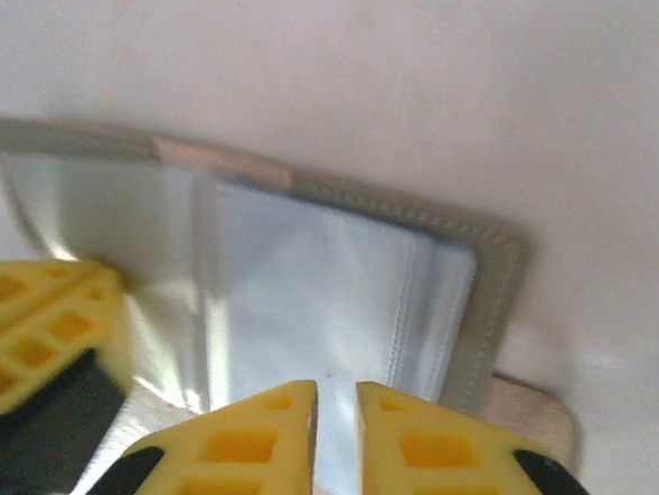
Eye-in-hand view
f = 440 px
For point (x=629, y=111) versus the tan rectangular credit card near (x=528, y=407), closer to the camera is point (x=629, y=111).
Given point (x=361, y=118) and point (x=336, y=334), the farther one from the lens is point (x=336, y=334).
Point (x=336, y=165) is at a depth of 109 mm.
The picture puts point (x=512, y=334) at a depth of 105 mm.
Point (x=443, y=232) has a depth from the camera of 103 mm.
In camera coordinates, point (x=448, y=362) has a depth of 113 mm.
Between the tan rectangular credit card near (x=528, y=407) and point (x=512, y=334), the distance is 21 mm.
